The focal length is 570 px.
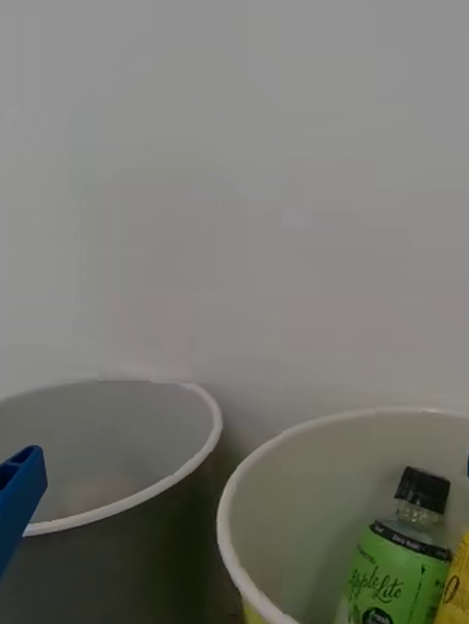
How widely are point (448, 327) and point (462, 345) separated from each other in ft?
0.045

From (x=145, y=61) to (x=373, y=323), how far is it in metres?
0.242

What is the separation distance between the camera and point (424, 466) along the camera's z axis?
1.200ft

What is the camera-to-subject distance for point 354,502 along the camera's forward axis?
0.374 metres

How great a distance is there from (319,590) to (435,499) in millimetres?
105

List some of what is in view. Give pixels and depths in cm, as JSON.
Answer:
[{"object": "bottle", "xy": [394, 580], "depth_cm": 30.6}, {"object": "gray bin", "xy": [72, 549], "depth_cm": 30.3}]

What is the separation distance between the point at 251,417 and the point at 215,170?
0.603 ft

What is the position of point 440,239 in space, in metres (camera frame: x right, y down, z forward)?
(0.125, -0.044, 0.335)

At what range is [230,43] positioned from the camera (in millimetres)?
365

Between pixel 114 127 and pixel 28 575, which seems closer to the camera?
pixel 28 575

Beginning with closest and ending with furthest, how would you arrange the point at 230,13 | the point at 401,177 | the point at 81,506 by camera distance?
the point at 401,177 → the point at 230,13 → the point at 81,506

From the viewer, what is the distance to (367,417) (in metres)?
0.371

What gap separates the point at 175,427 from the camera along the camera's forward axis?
446 millimetres

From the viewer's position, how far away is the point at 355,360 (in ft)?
1.245

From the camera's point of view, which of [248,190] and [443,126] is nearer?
[443,126]

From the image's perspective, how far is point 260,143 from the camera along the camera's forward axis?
37.2 centimetres

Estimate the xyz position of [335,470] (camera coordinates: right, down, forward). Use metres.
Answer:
(0.066, 0.103, 0.368)

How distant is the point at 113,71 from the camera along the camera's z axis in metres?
0.409
